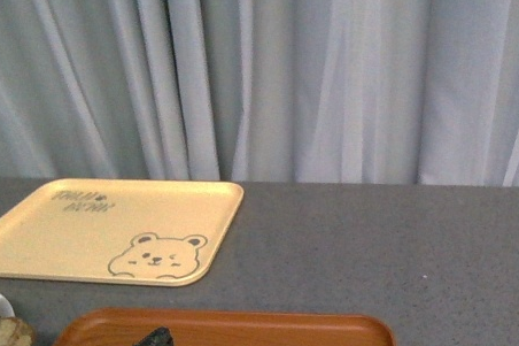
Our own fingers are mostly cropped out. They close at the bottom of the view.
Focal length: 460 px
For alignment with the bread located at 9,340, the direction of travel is left.
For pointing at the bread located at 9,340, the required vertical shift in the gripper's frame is down.
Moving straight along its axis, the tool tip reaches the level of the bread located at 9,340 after 18.6 centimetres.
